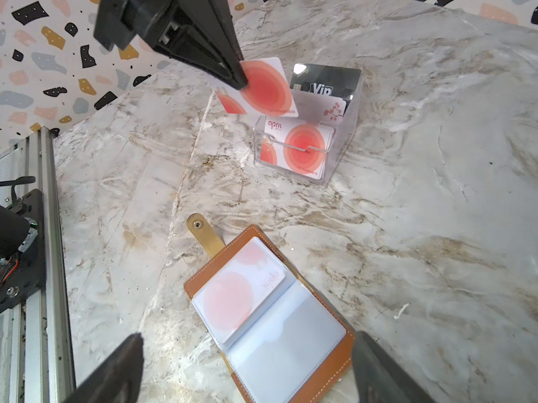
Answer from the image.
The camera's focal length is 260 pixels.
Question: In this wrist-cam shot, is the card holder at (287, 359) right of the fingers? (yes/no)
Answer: Yes.

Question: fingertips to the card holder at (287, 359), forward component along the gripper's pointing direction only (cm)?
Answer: Looks like 7.9 centimeters.

